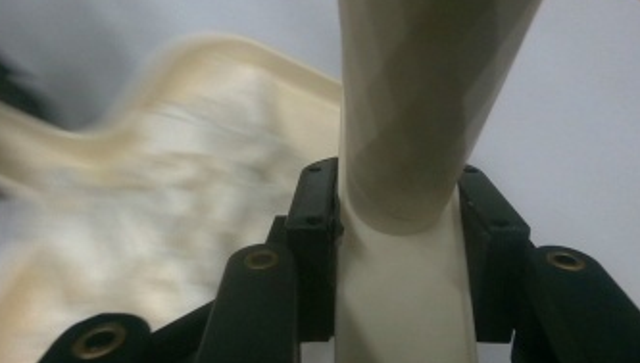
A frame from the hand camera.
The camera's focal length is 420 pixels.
What is the direct line distance between the pan at x=181, y=202 and pixel x=98, y=41 in millimetres? Just the number. 101
What's the distance from my viewpoint to the pan at x=181, y=202 in millimetres? Just the number. 183
So how far away from us is pixel x=318, y=310 in this picture in millimetres? Just the number. 81
How much more remote from the camera is pixel x=56, y=217 than pixel x=483, y=329 in millimetres? Just the number. 98
Depth check: which is nearer the camera, pixel x=212, y=27 or pixel x=467, y=350? pixel x=467, y=350
Is pixel x=98, y=41 or is pixel x=25, y=143 the farther one from the camera? pixel x=98, y=41
